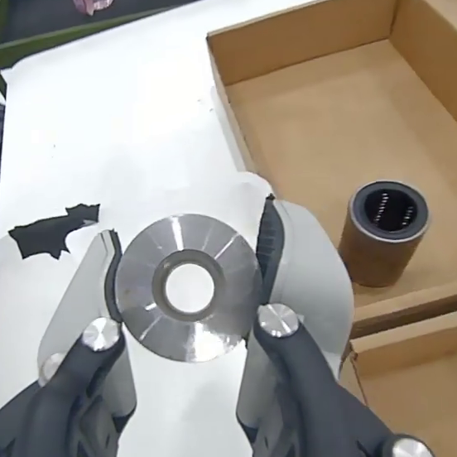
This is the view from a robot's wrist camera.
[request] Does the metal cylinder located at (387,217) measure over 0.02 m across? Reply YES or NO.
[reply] YES.
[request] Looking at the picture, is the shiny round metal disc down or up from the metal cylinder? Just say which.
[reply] down
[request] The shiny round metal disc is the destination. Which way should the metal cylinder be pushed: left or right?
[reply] left
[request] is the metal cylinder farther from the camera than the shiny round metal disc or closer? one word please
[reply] farther
